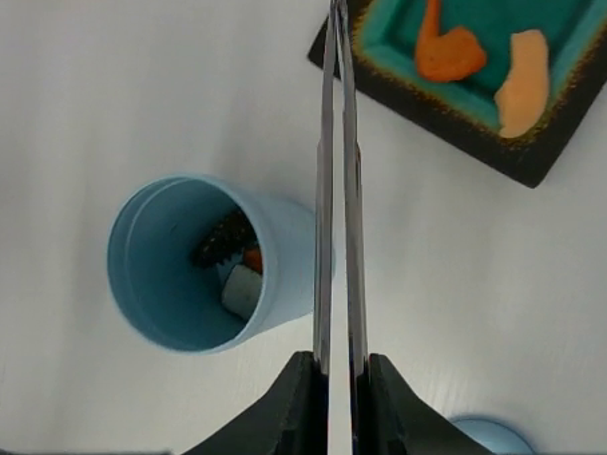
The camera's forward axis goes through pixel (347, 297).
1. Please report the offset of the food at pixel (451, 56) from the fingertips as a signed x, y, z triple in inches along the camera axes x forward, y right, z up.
(8.9, 3.0, 7.6)
